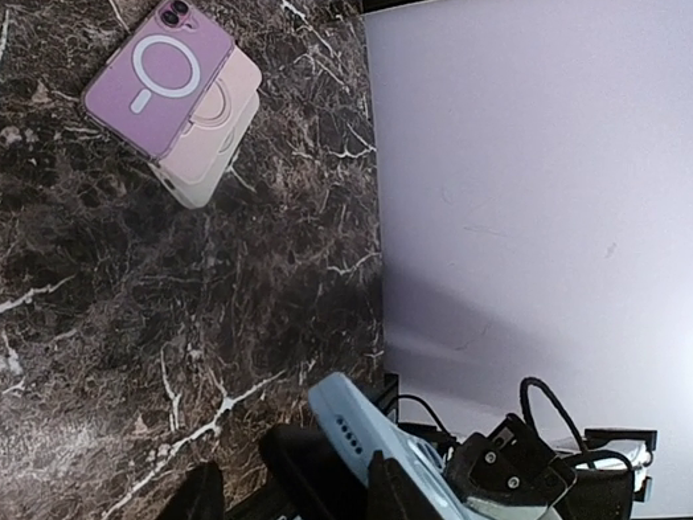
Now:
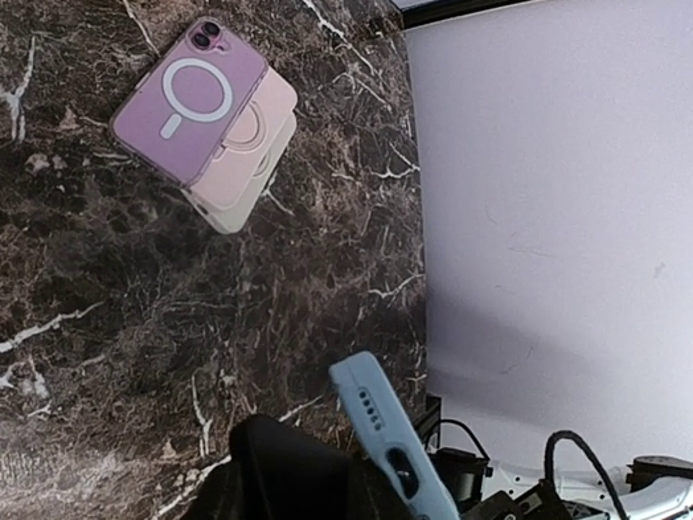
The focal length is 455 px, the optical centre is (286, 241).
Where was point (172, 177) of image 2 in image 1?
[142, 151]
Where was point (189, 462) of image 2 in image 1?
[160, 437]
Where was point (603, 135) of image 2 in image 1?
[557, 120]
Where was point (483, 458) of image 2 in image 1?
[442, 431]
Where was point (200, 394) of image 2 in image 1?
[169, 369]
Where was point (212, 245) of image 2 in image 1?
[178, 220]
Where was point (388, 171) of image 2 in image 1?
[345, 151]
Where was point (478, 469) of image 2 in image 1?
[440, 438]
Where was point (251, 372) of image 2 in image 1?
[217, 346]
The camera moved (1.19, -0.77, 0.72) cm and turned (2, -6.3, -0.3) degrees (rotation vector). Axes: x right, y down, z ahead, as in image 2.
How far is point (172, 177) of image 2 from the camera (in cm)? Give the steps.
Match in image 1: (142, 151)
Lens distortion: too large to triangulate
Depth ≈ 29.4 cm
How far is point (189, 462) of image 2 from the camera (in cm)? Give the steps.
Match in image 1: (160, 437)
Lens distortion: too large to triangulate
Depth ≈ 32.1 cm
